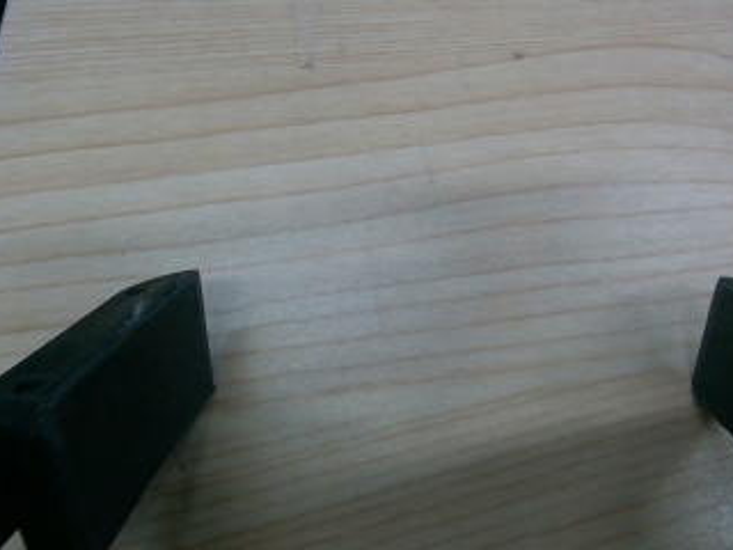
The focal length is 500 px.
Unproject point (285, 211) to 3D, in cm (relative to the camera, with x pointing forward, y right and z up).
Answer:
(11.6, -1.8, 1.4)

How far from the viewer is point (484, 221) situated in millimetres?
110

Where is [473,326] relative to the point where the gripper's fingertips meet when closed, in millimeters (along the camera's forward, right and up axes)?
(-10, 4, -3)

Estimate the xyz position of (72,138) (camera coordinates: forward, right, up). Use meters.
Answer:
(0.129, -0.073, 0.034)

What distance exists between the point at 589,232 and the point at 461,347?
1.53 inches

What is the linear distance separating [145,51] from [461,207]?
9.7 cm

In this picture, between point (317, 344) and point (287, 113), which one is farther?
point (287, 113)

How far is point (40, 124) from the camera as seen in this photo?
13.1 centimetres

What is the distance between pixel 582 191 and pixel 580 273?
0.068 ft

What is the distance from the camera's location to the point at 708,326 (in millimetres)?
79

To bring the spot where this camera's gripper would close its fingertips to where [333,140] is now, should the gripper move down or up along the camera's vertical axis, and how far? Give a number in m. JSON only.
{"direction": "up", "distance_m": 0.040}

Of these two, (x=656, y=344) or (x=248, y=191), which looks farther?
(x=248, y=191)

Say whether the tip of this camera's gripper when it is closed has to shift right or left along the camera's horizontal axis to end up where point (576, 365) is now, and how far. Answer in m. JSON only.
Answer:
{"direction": "right", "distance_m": 0.024}

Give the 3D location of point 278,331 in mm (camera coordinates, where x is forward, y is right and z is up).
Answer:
(105, -18, -12)

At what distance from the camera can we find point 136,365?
6.9cm

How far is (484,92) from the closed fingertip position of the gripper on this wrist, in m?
0.057

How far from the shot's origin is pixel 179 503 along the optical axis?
0.305ft

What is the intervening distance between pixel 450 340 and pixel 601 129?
6.6 centimetres

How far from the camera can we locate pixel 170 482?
0.310ft

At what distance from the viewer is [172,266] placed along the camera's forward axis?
113 mm

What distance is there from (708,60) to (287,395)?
0.135 meters

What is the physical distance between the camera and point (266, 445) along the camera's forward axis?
96 millimetres

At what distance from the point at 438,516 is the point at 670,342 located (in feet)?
0.191

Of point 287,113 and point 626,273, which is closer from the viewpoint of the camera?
point 626,273

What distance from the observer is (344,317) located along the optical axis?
105 mm
